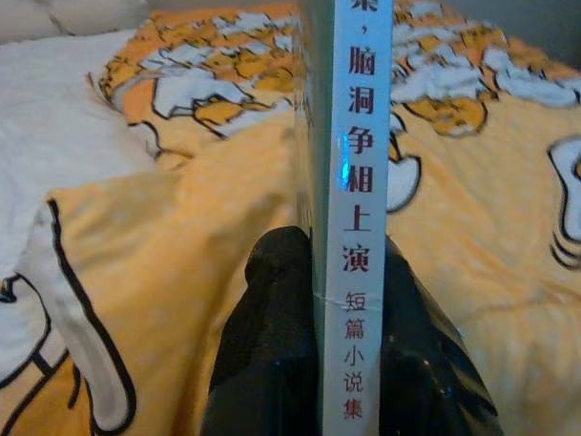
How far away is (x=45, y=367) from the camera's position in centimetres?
28.9

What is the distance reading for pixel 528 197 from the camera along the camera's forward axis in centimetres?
40.1

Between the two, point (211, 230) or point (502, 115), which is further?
point (502, 115)

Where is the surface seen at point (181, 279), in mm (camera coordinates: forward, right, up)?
(271, -75, -42)

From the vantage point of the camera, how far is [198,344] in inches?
10.47

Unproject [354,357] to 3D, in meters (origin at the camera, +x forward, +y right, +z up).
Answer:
(0.060, 0.010, -0.022)

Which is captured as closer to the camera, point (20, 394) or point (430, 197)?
point (20, 394)

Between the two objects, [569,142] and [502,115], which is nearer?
[569,142]

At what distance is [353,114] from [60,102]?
85.4 centimetres

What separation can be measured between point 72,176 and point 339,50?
0.559m

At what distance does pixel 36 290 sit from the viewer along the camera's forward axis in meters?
0.321

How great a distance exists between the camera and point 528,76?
655 millimetres

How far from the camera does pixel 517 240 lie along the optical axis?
0.356m

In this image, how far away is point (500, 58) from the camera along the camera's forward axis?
72.8 cm

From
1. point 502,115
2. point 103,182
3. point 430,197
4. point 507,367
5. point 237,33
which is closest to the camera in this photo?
point 507,367

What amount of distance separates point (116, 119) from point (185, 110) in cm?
20.5

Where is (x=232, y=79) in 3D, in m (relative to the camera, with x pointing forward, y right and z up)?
(0.738, -0.110, 0.262)

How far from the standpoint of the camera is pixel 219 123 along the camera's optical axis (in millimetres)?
504

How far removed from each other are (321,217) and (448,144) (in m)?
0.484

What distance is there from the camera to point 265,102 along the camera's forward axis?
0.561m

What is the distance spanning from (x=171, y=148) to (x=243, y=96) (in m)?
0.175

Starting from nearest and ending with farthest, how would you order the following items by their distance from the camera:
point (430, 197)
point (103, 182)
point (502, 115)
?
point (103, 182)
point (430, 197)
point (502, 115)
